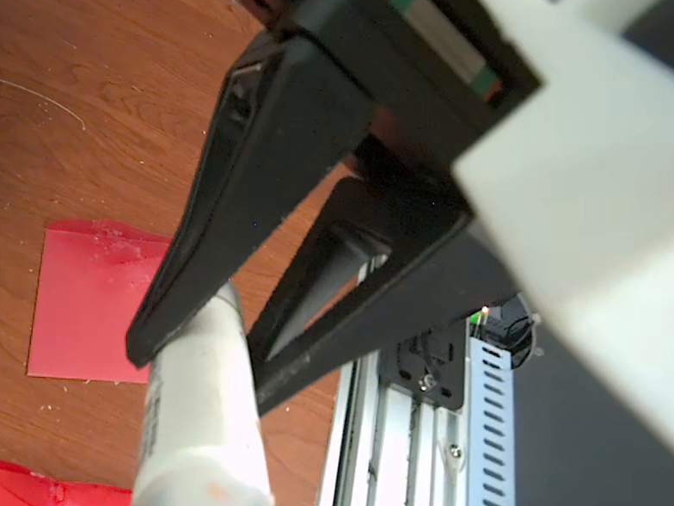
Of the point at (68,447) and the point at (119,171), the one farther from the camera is the point at (119,171).
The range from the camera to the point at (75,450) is 363 millimeters.
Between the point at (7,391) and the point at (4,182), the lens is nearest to the point at (7,391).
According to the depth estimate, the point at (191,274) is 132 millimeters from the camera.
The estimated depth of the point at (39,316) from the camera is 385 millimeters.
